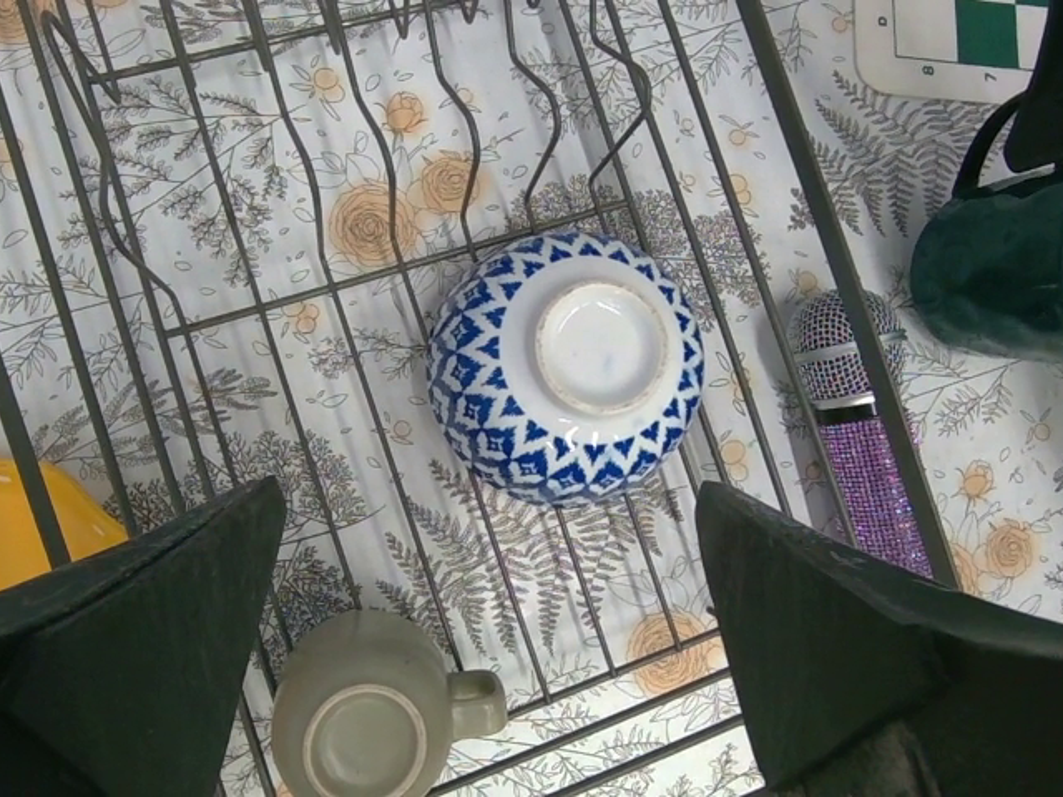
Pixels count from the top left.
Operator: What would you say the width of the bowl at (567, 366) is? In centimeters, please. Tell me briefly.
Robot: The true width of the bowl at (567, 366) is 10.5cm.
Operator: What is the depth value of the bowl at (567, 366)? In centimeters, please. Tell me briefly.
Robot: The camera is separated from the bowl at (567, 366) by 25.0cm.
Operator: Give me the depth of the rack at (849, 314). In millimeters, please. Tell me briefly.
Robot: The rack at (849, 314) is at a depth of 239mm.
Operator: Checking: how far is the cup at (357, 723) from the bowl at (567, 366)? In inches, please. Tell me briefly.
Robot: The distance separating the cup at (357, 723) and the bowl at (567, 366) is roughly 5.4in.
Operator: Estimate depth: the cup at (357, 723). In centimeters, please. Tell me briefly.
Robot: The distance from the camera to the cup at (357, 723) is 22.8cm.
